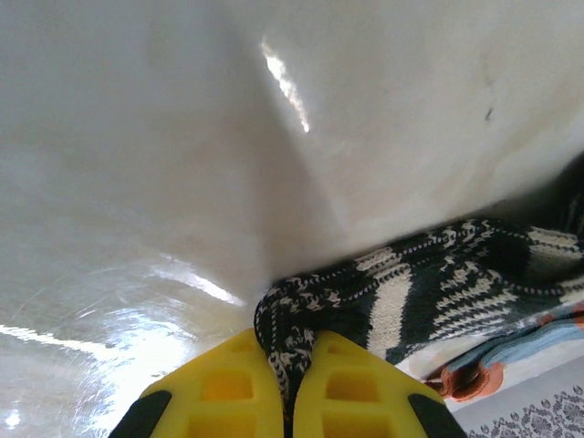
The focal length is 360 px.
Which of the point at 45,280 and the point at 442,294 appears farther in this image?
the point at 442,294

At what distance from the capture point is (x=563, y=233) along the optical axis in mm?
92

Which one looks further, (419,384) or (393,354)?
(393,354)

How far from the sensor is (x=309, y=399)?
61mm

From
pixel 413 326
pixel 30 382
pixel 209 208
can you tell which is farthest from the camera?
pixel 413 326

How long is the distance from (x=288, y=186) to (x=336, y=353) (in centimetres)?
4.0

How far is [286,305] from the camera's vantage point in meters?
0.083

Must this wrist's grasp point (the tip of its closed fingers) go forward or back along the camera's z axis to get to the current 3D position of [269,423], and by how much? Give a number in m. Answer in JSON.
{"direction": "back", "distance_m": 0.039}

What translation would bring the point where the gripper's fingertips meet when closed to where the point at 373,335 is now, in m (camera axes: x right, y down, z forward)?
(0.025, -0.001, 0.011)

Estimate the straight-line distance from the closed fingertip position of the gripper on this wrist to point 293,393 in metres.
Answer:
0.029

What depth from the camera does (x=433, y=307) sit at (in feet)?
0.329

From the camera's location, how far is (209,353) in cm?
7.8

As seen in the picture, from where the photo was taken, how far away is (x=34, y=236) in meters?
0.053

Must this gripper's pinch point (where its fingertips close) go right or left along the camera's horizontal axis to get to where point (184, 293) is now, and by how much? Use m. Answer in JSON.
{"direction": "left", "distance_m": 0.023}

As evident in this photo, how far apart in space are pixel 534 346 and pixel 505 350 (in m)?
0.031

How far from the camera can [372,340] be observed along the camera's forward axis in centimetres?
10.6

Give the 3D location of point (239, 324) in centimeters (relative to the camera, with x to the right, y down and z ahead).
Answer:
(-1.3, 2.8, 9.7)

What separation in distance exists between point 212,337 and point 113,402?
0.043 m

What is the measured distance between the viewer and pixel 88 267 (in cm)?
6.1

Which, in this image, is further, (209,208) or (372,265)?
(372,265)

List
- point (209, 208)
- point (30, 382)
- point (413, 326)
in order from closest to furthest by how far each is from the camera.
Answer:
point (209, 208) < point (30, 382) < point (413, 326)

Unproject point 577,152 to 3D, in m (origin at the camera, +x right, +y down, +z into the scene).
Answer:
(0.070, -0.017, 0.085)

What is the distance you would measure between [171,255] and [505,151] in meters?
0.071

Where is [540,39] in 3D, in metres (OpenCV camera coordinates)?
(0.040, -0.028, 0.055)

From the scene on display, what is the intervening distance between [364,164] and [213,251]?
0.107 ft

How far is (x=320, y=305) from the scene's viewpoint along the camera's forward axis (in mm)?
86
